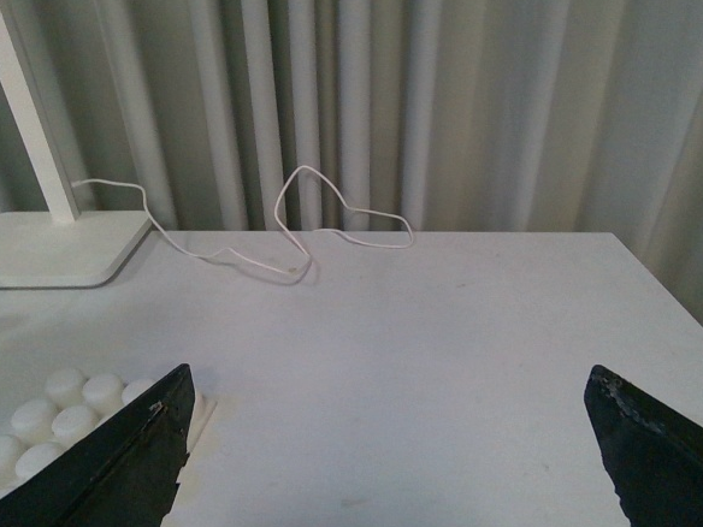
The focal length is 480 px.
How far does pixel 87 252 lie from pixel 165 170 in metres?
0.146

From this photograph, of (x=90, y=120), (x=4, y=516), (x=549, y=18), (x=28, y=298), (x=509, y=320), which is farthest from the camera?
(x=90, y=120)

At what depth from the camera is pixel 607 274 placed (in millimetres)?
513

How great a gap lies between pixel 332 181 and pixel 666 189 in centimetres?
39.9

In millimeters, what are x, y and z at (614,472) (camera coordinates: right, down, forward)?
(50, 40, 91)

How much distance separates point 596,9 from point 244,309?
486 mm

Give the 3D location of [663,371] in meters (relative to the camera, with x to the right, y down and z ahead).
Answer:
(0.251, 0.087, 0.387)

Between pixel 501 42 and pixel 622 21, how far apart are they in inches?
5.09

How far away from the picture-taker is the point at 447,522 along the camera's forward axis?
0.911 feet

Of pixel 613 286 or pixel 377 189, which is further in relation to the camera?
pixel 377 189

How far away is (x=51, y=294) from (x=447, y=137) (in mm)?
474

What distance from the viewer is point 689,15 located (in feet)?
1.654

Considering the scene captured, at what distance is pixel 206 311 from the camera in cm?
45.7

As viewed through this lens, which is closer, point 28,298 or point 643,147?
point 28,298

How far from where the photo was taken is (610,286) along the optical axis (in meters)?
0.495

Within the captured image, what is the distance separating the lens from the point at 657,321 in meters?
0.443

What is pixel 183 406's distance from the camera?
0.306ft

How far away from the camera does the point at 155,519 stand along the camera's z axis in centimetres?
8.3

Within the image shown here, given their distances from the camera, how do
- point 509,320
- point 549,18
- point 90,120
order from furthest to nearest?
point 90,120
point 549,18
point 509,320

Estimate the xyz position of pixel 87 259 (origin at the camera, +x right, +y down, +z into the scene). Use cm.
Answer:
(-28.7, -0.5, 51.1)

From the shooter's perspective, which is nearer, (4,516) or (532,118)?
(4,516)

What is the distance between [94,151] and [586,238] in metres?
0.631

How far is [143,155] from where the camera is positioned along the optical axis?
1.922 ft
